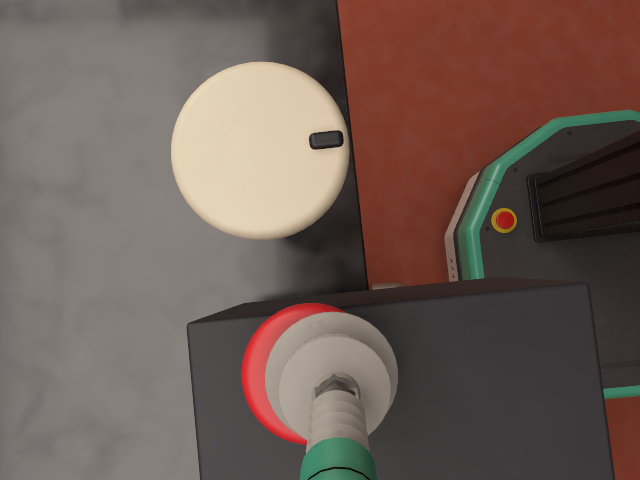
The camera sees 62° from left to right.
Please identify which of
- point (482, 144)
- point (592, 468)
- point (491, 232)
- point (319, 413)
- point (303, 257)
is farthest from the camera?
point (482, 144)

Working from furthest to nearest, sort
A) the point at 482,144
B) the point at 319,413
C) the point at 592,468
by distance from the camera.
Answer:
the point at 482,144
the point at 592,468
the point at 319,413

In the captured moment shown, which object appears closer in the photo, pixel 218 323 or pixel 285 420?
pixel 285 420

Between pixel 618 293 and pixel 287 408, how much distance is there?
1008mm

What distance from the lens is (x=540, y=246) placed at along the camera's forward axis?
1005mm

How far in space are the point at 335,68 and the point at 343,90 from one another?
0.015 metres

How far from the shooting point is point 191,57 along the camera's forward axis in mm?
341

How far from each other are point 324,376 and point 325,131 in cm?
8.2

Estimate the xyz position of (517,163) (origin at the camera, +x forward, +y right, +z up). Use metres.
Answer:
(1.015, 0.378, 0.146)

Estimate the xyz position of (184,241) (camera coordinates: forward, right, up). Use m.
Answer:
(0.335, -0.086, -0.001)

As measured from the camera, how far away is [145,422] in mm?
330

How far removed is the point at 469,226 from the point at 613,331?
1.077ft

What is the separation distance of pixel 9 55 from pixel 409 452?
0.342 metres

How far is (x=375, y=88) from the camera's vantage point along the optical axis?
1.287 meters

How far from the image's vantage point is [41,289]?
337mm

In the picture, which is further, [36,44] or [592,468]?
[36,44]

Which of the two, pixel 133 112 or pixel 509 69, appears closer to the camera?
pixel 133 112

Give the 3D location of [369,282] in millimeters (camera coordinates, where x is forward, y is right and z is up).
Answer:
(1263, 118, -101)

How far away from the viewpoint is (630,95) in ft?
4.136

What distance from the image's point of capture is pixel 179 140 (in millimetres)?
187

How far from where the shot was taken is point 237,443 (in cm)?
20.8

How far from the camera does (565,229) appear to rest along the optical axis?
88.8cm
